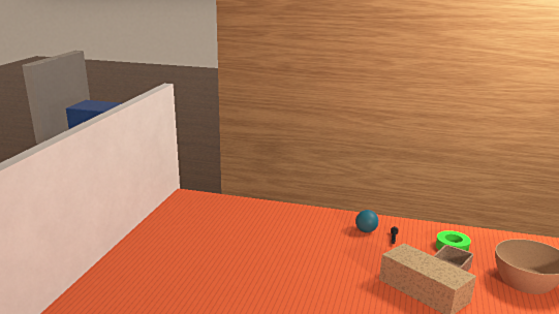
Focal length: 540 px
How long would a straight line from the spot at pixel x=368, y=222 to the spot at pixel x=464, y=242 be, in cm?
approximately 17.4 cm
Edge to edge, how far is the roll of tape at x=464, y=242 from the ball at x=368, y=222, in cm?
approximately 10.9 cm
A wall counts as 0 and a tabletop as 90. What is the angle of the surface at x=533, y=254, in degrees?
approximately 20°
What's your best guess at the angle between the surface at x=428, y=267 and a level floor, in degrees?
approximately 0°
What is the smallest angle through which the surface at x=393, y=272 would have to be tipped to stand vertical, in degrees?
approximately 0°
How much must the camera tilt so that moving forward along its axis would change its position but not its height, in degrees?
approximately 20°
